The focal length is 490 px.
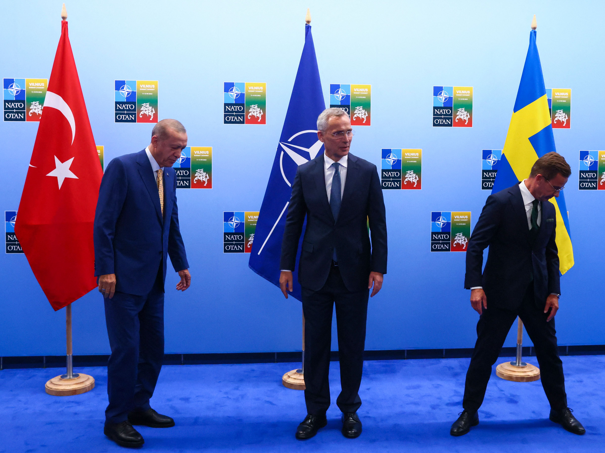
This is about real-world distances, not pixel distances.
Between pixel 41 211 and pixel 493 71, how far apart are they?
11.2 feet

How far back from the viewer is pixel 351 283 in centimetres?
259

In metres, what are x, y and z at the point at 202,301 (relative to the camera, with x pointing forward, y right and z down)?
(3.80, -0.77, 0.58)

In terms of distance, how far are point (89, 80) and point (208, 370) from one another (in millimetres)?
2311

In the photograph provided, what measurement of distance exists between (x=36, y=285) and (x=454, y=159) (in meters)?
3.32

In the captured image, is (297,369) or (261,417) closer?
(261,417)

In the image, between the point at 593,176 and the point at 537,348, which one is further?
the point at 593,176

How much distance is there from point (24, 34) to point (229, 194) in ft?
6.00

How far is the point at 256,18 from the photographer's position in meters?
3.66

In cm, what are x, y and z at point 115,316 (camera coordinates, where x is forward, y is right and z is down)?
(250, -95, 46)

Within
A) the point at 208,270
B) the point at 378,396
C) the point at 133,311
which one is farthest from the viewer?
the point at 208,270

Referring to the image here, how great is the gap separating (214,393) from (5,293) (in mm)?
1763

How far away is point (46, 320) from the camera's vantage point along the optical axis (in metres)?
3.69

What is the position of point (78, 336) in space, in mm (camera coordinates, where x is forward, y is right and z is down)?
(3711, -1680, 828)

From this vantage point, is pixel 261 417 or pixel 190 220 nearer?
pixel 261 417

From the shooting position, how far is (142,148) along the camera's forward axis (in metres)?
3.65

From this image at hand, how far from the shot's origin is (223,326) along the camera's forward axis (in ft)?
12.5

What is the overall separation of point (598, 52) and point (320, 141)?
251cm

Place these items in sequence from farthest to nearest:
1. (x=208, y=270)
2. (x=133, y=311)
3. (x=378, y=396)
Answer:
(x=208, y=270), (x=378, y=396), (x=133, y=311)

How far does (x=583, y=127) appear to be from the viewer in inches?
153

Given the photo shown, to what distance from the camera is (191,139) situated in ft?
12.1

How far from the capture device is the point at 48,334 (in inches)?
145

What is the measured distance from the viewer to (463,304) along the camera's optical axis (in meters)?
3.94
